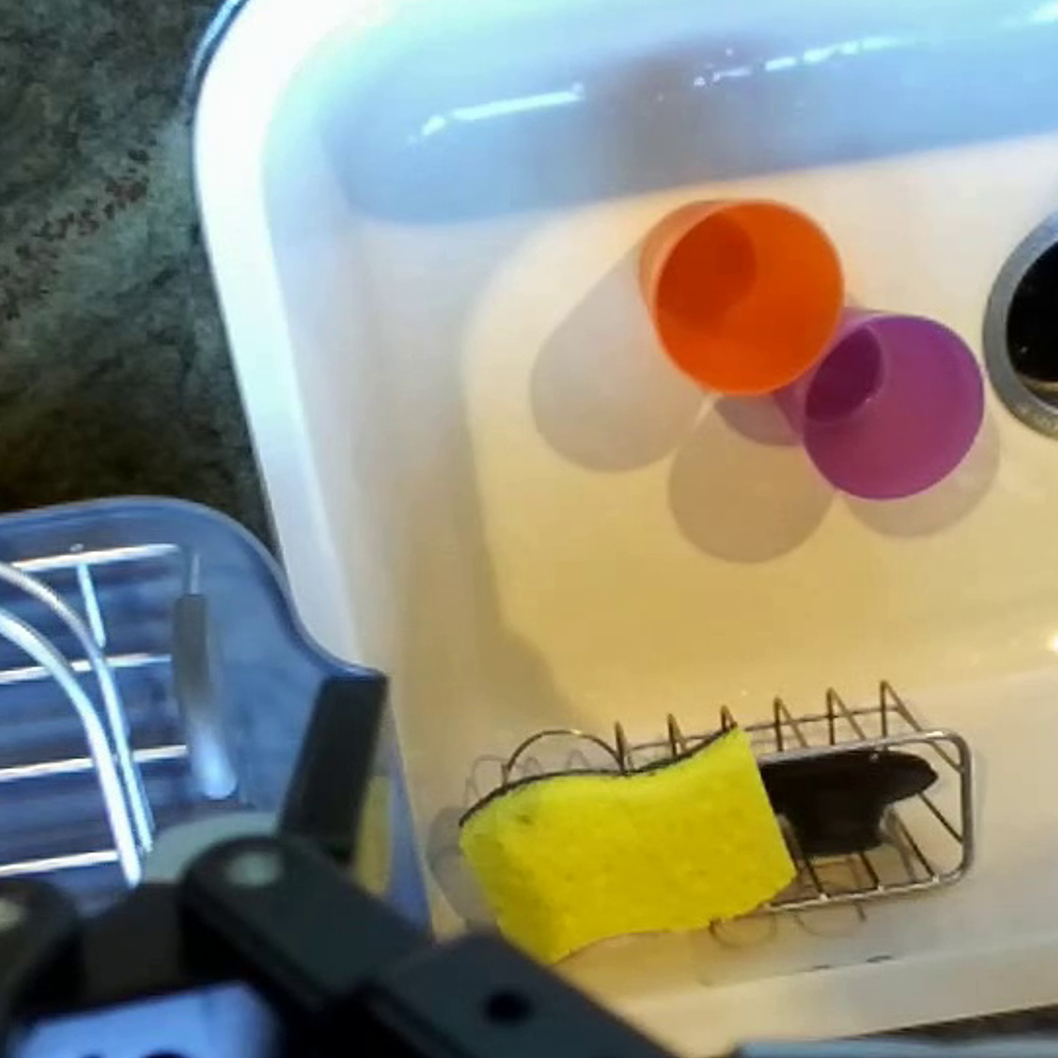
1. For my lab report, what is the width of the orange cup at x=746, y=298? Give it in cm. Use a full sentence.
From the image, the width of the orange cup at x=746, y=298 is estimated at 7.7 cm.
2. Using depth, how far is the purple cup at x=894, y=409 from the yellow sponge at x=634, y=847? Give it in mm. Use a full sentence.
The 3D distance between the purple cup at x=894, y=409 and the yellow sponge at x=634, y=847 comes to 220 mm.
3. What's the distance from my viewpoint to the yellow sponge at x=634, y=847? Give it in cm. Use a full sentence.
The range from the camera to the yellow sponge at x=634, y=847 is 54.7 cm.
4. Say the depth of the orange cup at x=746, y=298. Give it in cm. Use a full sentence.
The estimated depth of the orange cup at x=746, y=298 from the camera is 58.9 cm.
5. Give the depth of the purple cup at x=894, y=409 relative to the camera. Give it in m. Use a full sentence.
The camera sees the purple cup at x=894, y=409 at a depth of 0.612 m.
